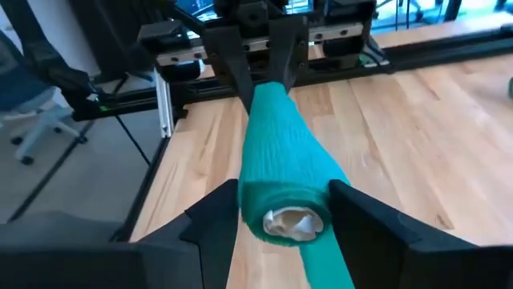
fingers-to-green stretchy bandage roll at (289, 168) vertical offset, tool frame:
Up: 1.1 cm
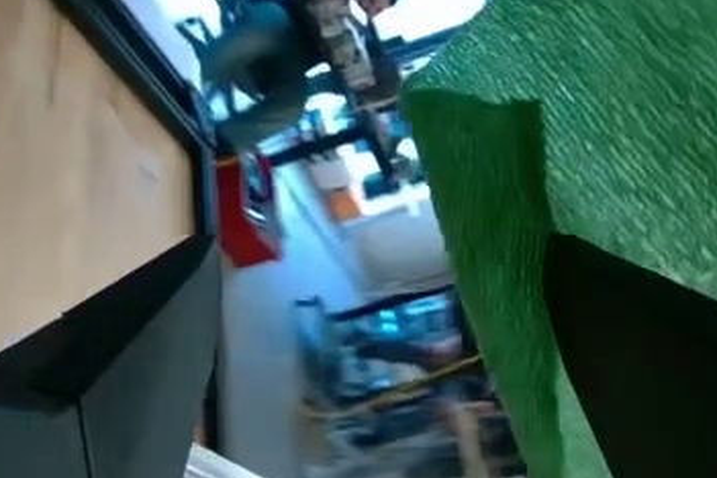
fingers-to-green cloth at (675, 111) vertical offset, tool frame:
Up: 2.2 cm
